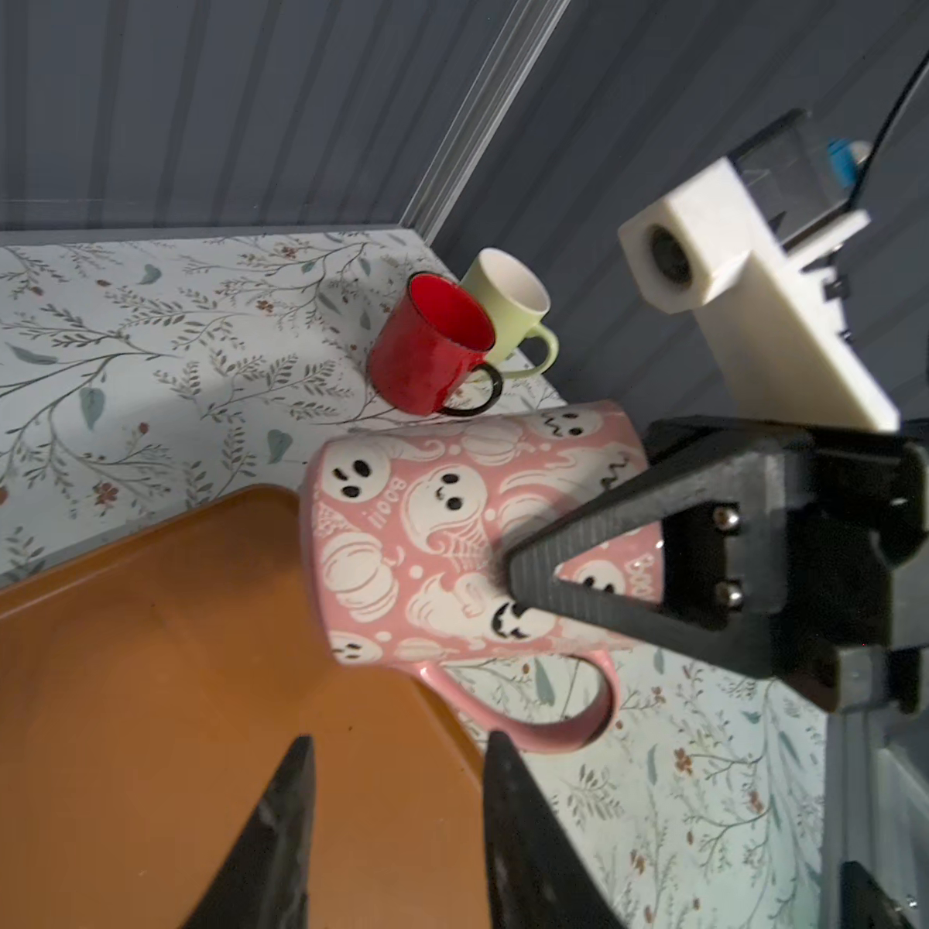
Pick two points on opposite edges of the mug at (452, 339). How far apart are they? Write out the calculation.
True span ~ 11.0 cm
Opposite edges: (413, 413), (474, 300)
Apparent span = sqrt((474 - 413)**2 + (413 - 300)**2) = 128 px
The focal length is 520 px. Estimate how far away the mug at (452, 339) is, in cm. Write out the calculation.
Depth = focal length * true span / apparent span = 520 * 11.0 / 128 = 44.7 cm
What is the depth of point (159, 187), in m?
0.447
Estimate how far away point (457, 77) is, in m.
0.583
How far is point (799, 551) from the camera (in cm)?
14.4
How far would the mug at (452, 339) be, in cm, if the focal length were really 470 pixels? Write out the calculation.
Depth = focal length * true span / apparent span = 470 * 11.0 / 128 = 40.4 cm
